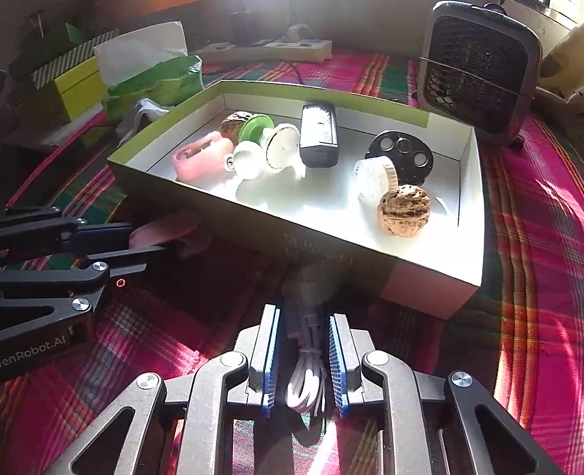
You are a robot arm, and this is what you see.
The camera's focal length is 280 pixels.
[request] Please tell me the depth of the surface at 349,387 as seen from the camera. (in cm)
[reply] 7.1 centimeters.
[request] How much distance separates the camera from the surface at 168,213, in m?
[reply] 0.164 meters.
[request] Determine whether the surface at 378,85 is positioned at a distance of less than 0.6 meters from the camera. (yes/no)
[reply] Yes.
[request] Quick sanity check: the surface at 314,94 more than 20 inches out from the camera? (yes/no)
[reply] No.
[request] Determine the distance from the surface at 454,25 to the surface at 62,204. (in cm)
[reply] 40.4 centimeters.
